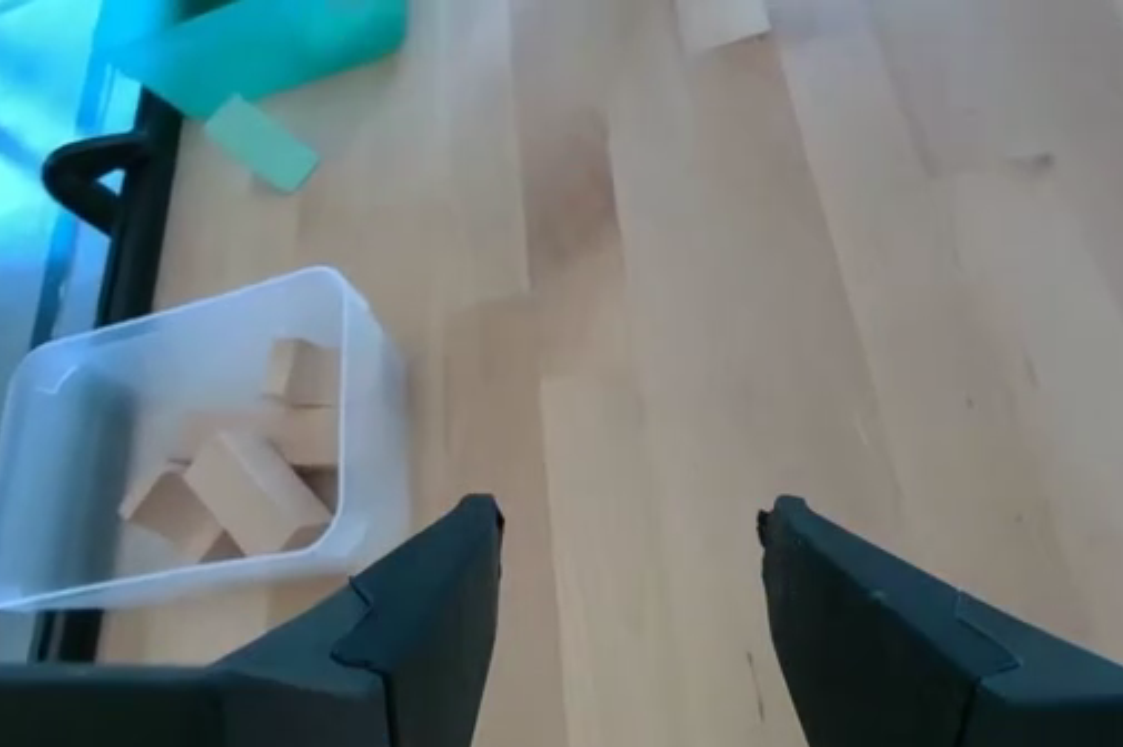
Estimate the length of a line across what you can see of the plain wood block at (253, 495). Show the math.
Physical size ≈ 3.7 cm
Endpoints: (222, 522), (288, 465)
Apparent size = sqrt((288 - 222)^2 + (522 - 465)^2) = 87 px
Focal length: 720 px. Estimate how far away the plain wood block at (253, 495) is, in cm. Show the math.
Distance from the camera = focal length * physical size / apparent size = 720 * 3.7 / 87 = 30.6 cm
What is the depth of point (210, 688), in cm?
3.6
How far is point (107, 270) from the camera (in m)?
0.429
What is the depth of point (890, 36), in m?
0.349
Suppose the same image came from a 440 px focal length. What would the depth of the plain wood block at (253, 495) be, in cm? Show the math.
Distance from the camera = focal length * physical size / apparent size = 440 * 3.7 / 87 = 18.7 cm
